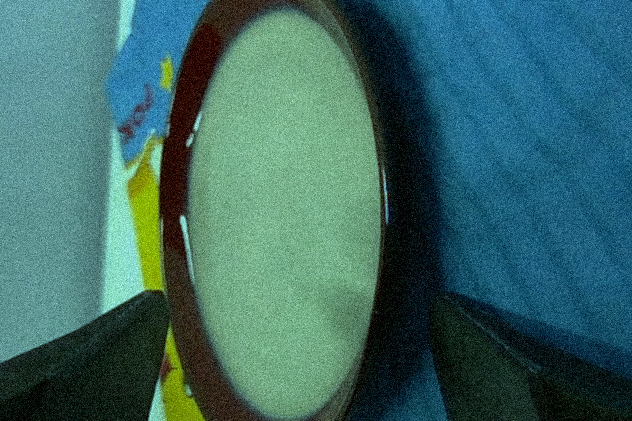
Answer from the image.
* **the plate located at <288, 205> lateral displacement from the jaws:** Left by 3mm
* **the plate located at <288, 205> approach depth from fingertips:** 63mm
